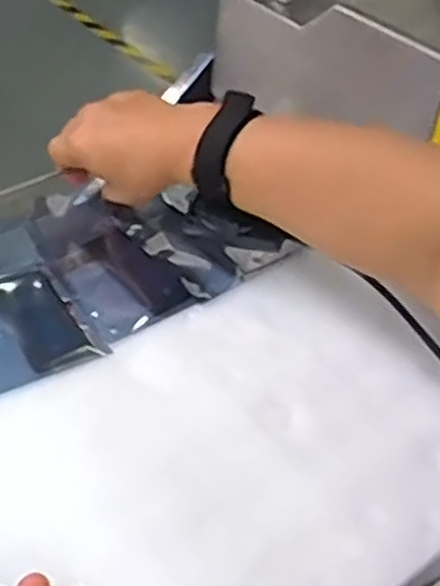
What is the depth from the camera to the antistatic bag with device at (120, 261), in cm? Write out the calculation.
Edge pixels: (55, 195), (135, 331)
Actual span parallel to the image plane ≈ 12.2 cm
Span in the image = √((135 − 55)² + (331 − 195)²) = 158 px
Focal length ≈ 770 px
Distance from the camera = focal length × actual span ÷ span in the image = 770 × 12.2 ÷ 158 = 59.5 cm
